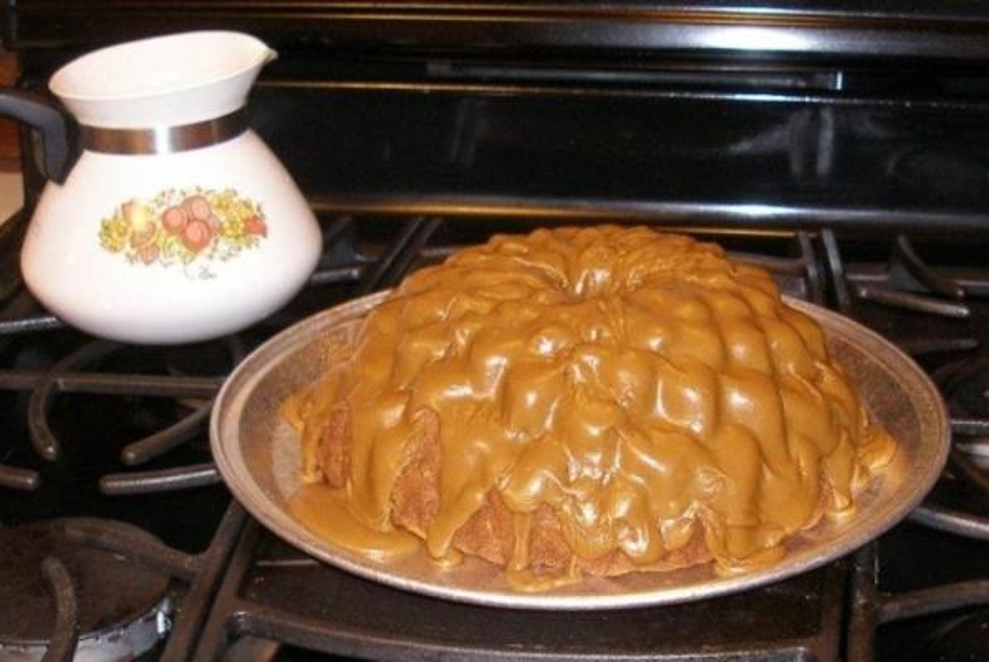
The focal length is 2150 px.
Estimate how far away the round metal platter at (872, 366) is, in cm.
97.8
